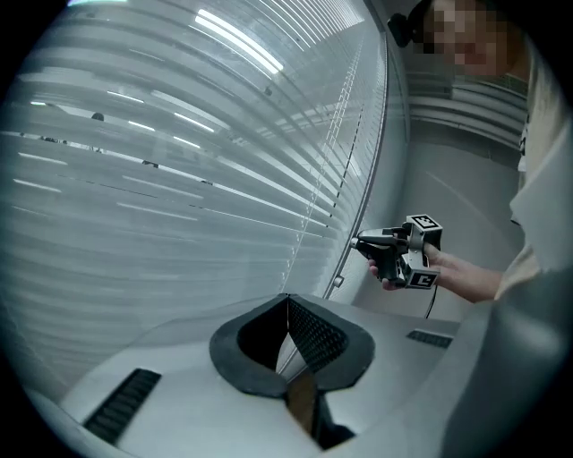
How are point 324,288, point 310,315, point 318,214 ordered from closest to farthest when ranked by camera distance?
point 310,315 → point 318,214 → point 324,288

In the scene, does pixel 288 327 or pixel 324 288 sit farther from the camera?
pixel 324 288

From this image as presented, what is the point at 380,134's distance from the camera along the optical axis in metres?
0.274

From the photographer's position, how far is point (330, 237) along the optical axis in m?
0.268

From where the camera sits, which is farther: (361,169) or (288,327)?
(361,169)

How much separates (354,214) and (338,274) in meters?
0.157

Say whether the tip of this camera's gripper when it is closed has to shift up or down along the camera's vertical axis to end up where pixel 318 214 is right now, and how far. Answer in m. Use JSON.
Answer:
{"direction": "up", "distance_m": 0.078}

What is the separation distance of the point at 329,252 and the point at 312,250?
0.066 metres

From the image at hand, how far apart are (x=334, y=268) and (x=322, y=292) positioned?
0.074m

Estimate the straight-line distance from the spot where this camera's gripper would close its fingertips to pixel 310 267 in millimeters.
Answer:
146

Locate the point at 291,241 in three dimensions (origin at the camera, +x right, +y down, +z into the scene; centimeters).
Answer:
(0.5, 1.7, 19.2)

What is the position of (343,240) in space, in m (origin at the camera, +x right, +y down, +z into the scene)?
(0.129, 0.026, 0.301)

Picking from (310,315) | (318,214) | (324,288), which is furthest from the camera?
(324,288)

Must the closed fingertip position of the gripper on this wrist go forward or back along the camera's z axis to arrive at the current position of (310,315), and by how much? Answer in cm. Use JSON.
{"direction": "back", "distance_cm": 3.3}

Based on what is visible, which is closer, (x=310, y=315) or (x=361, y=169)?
(x=310, y=315)

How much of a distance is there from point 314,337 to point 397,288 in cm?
28.9

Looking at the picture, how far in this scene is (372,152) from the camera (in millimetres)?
285

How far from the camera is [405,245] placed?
8.91 inches

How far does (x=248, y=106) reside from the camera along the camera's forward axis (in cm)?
9.8

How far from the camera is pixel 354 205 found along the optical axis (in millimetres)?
291

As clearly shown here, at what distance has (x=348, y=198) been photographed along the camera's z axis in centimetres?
27.1

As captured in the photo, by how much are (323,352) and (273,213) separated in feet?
0.456

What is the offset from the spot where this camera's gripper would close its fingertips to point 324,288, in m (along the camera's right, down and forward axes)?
(0.085, 0.099, 0.212)

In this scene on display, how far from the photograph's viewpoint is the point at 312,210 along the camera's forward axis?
0.669 feet

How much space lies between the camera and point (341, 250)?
1.003 ft

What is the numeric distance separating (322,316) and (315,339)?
0.019m

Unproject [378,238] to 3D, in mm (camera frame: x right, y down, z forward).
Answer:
(196, 20, 262)
